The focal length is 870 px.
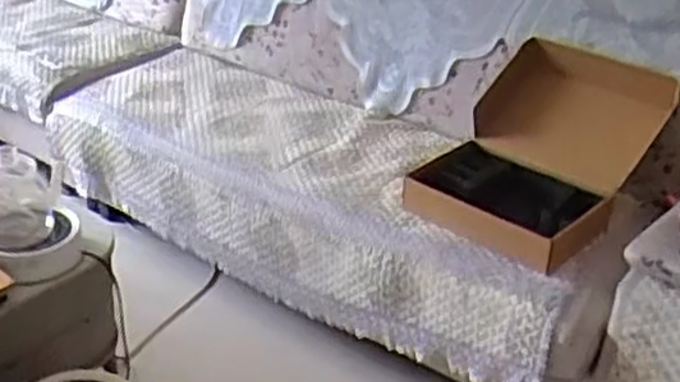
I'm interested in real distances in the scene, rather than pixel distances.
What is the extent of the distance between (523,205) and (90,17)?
1.518 m

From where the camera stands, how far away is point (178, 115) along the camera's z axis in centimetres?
225.7

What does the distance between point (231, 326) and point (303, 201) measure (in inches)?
13.92

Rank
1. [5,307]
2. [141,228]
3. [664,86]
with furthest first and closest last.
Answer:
[141,228] > [664,86] > [5,307]

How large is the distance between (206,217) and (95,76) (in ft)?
1.996

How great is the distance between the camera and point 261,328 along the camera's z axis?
2024 millimetres

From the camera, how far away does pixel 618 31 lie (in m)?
2.060

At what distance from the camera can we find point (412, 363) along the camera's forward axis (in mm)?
1908

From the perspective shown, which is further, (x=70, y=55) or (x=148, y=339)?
(x=70, y=55)

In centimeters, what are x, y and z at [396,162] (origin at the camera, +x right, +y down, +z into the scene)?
(13.8, -6.9, 214.1)

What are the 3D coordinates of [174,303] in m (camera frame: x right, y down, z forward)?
(-0.397, 0.270, 2.083)

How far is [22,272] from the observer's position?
4.854 ft

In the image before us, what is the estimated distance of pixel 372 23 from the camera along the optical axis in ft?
7.900

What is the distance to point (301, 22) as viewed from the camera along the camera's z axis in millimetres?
2555

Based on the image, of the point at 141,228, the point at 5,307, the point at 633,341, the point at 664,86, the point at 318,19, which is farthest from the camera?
the point at 318,19

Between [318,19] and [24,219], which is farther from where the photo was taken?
[318,19]

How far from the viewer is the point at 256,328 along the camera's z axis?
79.68 inches

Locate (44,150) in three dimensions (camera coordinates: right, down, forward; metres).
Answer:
(-0.825, -0.113, 2.387)

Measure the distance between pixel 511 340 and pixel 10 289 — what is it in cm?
92.2

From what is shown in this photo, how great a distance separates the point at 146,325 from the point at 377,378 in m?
0.550

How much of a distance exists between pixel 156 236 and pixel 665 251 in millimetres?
1241

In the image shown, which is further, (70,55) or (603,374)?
(70,55)

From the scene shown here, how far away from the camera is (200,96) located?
235.9cm
